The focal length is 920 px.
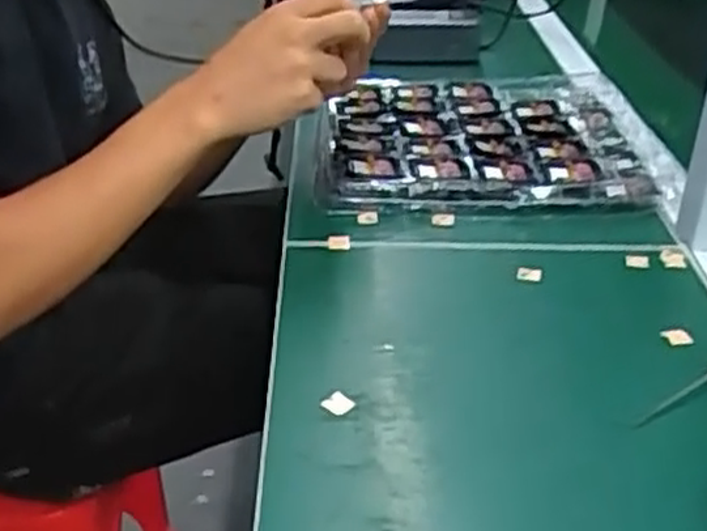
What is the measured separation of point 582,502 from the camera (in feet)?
1.53

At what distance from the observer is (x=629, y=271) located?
0.69 meters

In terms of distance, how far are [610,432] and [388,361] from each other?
0.14 m

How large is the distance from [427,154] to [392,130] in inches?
2.43

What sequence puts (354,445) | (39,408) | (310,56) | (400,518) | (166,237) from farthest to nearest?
(166,237) → (39,408) → (310,56) → (354,445) → (400,518)

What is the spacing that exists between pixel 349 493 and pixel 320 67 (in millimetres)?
357

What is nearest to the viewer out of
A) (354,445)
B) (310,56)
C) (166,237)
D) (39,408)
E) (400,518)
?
(400,518)

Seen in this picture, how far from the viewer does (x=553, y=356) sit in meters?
0.58

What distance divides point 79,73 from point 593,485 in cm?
62.3

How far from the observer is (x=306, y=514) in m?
0.47

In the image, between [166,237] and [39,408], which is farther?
[166,237]

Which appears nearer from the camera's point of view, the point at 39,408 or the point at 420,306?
the point at 420,306

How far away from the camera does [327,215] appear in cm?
73.7

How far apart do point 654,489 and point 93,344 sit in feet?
1.81

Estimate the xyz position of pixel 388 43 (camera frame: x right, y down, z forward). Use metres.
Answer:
(0.040, -0.256, 1.076)

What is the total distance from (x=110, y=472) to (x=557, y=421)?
0.52 meters

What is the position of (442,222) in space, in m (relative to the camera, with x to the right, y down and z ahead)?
(0.070, -0.034, 0.740)

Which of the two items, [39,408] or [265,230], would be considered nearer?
[39,408]

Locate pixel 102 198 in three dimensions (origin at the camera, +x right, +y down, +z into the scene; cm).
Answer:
(-17.4, -4.7, 63.1)

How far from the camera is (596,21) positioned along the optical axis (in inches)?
102.28

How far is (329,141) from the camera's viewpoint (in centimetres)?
84.0

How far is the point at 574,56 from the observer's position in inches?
46.85

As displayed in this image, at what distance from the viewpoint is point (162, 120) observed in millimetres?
659
